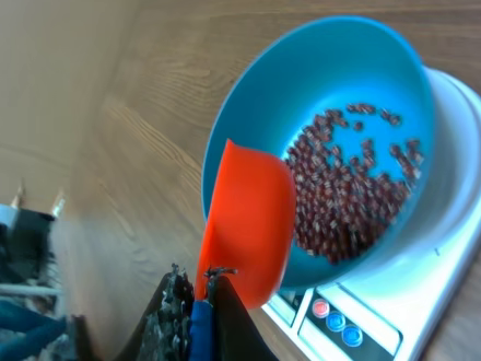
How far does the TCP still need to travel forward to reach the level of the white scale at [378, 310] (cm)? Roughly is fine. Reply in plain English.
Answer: The approach depth from the fingertips to the white scale at [378, 310] is about 9 cm.
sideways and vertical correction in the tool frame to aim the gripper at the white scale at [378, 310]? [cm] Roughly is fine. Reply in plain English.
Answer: The alignment correction needed for the white scale at [378, 310] in the gripper's frame is 11 cm to the right and 11 cm down.
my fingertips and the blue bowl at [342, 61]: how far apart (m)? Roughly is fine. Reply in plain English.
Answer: From the fingertips, the distance to the blue bowl at [342, 61] comes to 0.20 m.
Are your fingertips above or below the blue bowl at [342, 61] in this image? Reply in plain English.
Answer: In the image, the fingertips are below the blue bowl at [342, 61].
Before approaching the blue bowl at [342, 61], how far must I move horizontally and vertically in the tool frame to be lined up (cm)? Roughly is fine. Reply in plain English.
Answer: To center the blue bowl at [342, 61] on the tool axis, the gripper moves 9 cm to the right and 3 cm up.
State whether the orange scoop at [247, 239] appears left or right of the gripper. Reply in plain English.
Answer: The orange scoop at [247, 239] lies to the gripper's right.
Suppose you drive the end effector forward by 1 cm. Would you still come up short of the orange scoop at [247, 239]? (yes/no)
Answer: yes
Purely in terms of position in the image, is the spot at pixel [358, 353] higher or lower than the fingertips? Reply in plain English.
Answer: The spot at pixel [358, 353] is lower in the image.
